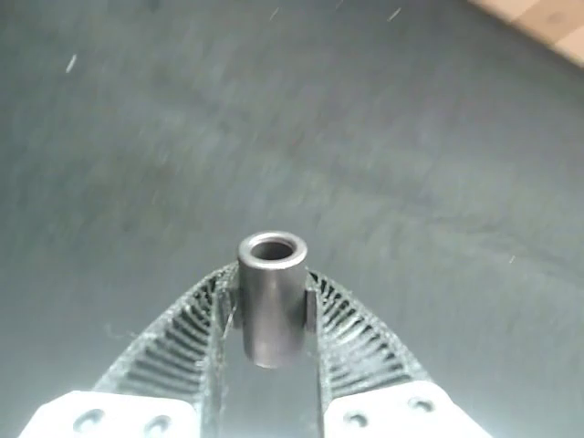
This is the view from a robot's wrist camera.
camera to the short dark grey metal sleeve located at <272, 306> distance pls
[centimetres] 11.6
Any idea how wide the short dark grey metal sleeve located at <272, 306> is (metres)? 0.020
